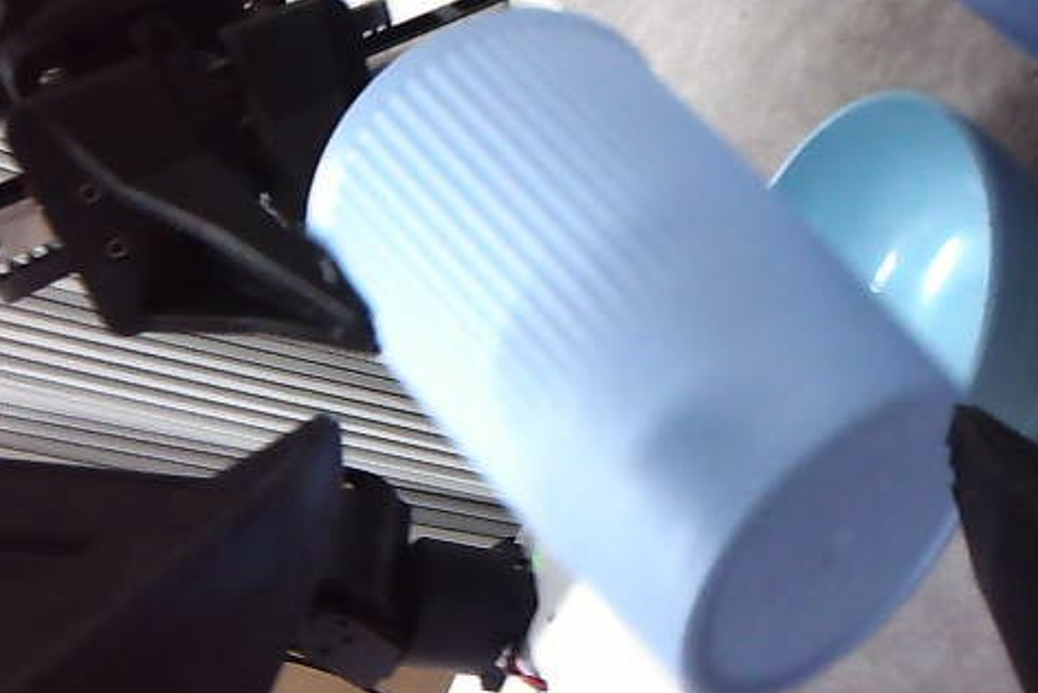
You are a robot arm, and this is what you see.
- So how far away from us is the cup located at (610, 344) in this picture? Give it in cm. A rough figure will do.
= 14
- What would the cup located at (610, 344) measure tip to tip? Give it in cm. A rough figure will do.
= 12
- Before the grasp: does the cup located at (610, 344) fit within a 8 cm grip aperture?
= Yes
